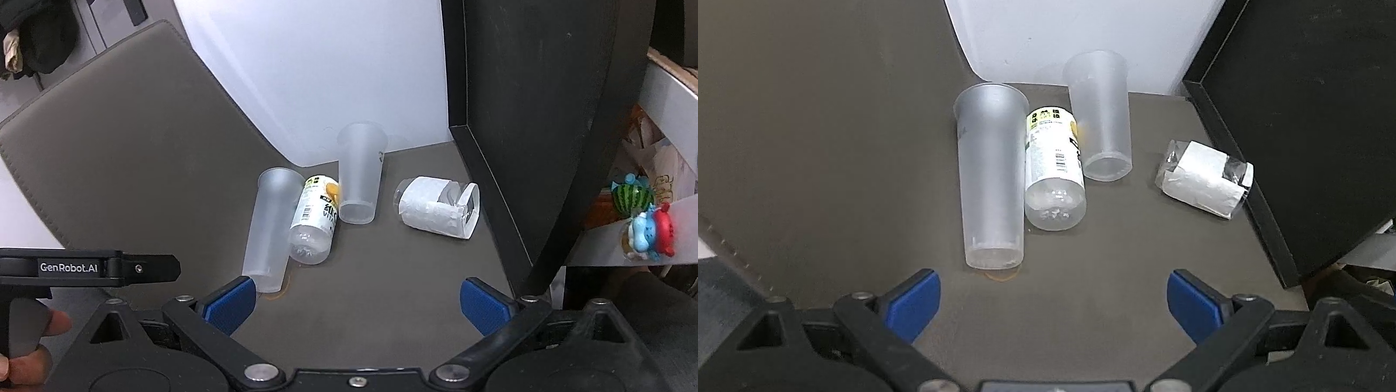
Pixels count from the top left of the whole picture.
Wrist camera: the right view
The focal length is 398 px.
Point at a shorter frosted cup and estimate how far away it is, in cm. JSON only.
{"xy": [1102, 115], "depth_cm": 44.0}
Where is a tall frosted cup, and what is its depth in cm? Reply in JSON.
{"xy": [991, 174], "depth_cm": 36.7}
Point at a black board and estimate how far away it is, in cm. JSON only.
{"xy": [1343, 91], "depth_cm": 33.8}
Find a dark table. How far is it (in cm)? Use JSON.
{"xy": [1086, 320], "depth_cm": 34.6}
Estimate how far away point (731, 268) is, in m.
0.134
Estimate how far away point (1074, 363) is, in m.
0.318
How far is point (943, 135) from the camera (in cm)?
40.7
